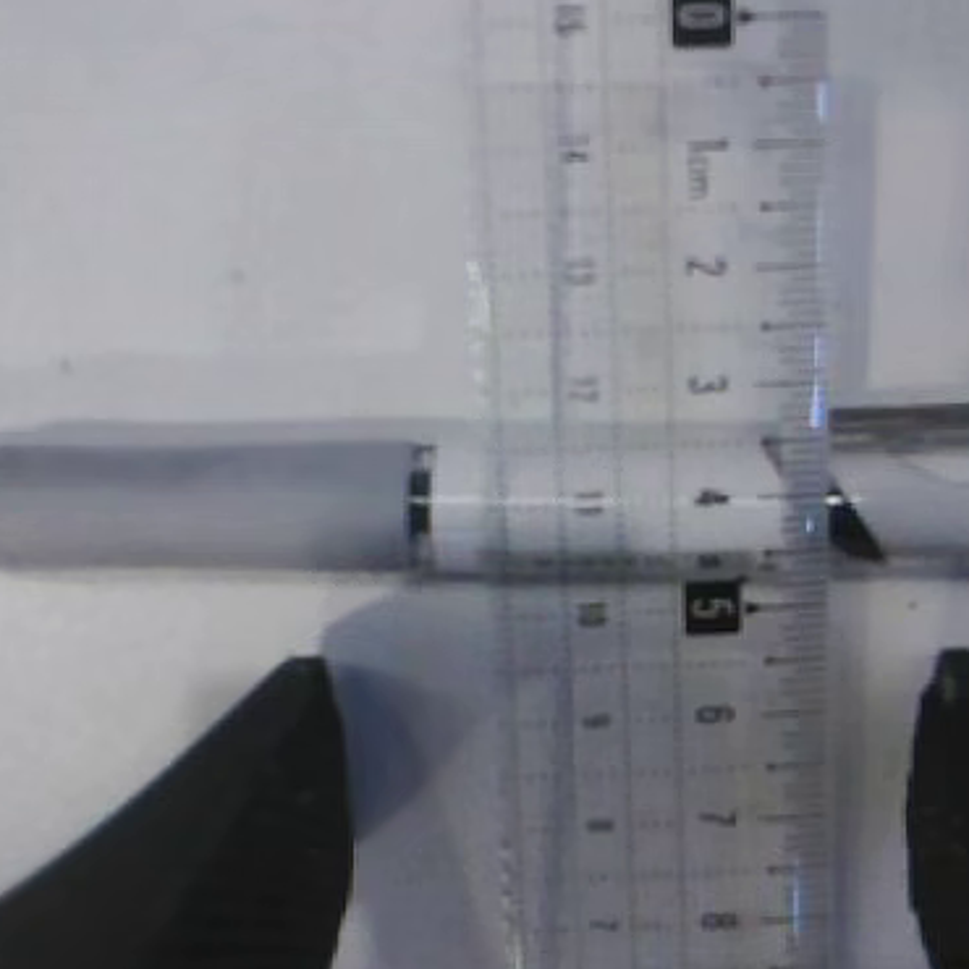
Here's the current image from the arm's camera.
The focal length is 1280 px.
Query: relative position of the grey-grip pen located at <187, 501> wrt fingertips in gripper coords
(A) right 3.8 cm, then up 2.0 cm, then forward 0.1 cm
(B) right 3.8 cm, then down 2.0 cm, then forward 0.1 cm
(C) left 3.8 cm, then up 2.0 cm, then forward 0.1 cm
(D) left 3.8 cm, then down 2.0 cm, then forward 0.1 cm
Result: C
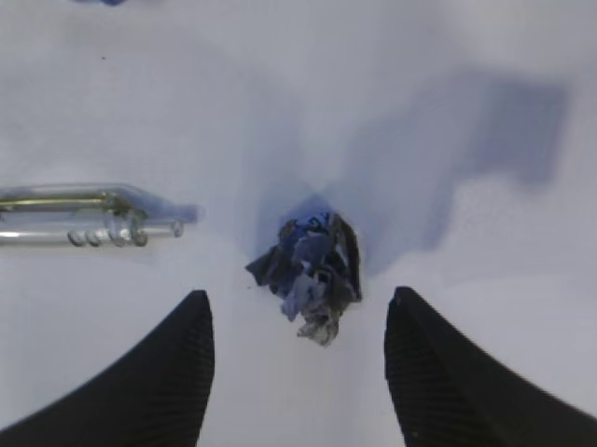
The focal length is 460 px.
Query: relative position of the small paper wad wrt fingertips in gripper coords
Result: Right 0.4 cm, then up 0.7 cm, then forward 0.2 cm.
